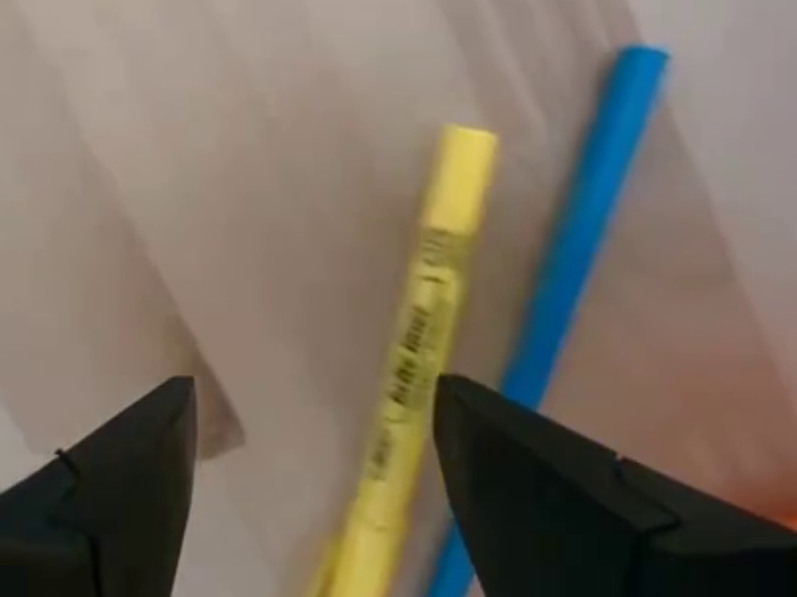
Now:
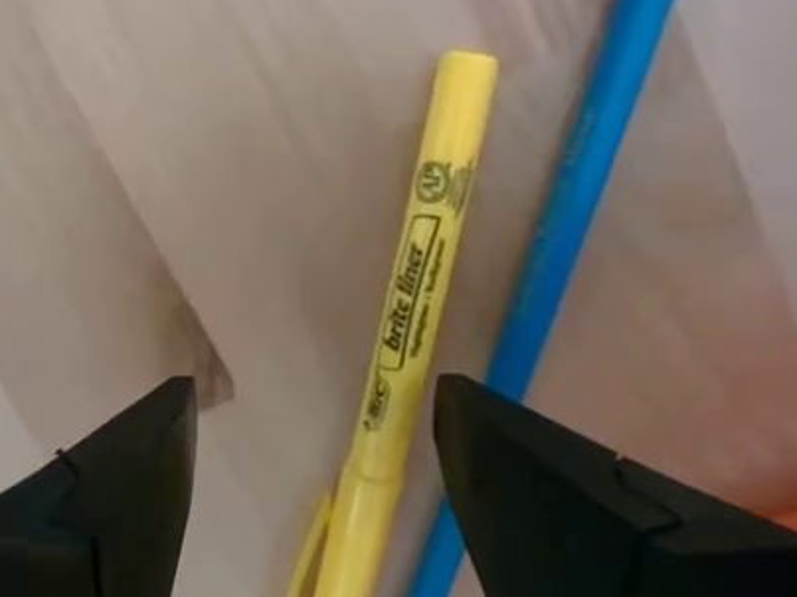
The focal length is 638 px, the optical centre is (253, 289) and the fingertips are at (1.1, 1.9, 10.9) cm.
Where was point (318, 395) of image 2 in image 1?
[324, 448]
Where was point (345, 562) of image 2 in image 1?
out of view
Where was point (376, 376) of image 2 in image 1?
[382, 428]
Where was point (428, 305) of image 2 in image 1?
[432, 362]
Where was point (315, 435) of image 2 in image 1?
[321, 486]
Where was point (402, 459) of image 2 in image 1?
[406, 508]
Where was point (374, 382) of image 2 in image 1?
[380, 433]
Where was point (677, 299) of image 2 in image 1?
[667, 354]
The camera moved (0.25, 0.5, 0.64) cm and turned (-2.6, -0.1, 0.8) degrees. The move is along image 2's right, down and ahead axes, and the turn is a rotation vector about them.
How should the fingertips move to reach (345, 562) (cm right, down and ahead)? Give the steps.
Match in image 1: out of view, so can't triangulate
Depth ~ 12.3 cm
Right of the camera = (x - centre x) * depth / focal length = (345 - 253) * 12.3 / 638 = 1.8 cm
Down from the camera = (y - centre y) * depth / focal length = (562 - 289) * 12.3 / 638 = 5.3 cm
Offset = (right, down, depth) - fingertips = (1.8, 5.3, 12.3) - (1.1, 1.9, 10.9) = (0.7, 3.4, 1.4) cm
Would closing now pinch that exact spot? no
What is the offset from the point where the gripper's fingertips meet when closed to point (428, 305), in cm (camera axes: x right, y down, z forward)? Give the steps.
Match in image 1: (432, 362)
Lens distortion: small
With the camera's turn undone = (432, 362) rotated by (2.6, 0.1, -0.8) degrees = (433, 330)
Shift in y = 330 - 305 = 25 px
Pixels from centre = 330 - 289 = 41 px
Depth = (focal length * move down - pixels from centre * move ahead) / shift = (638 * 0.5 - 41 * 0.64) / 25 = (319 - 26.24) / 25 = 292.76 / 25 = 11.7 cm
Right of the camera = (x - centre x) * depth / focal length = (428 - 253) * 11.7 / 638 = 3.2 cm
Down from the camera = (y - centre y) * depth / focal length = (305 - 289) * 11.7 / 638 = 0.3 cm
Offset = (right, down, depth) - fingertips = (3.2, 0.3, 11.7) - (1.1, 1.9, 10.9) = (2.1, -1.6, 0.8) cm
Would closing now pinch that exact spot? maybe
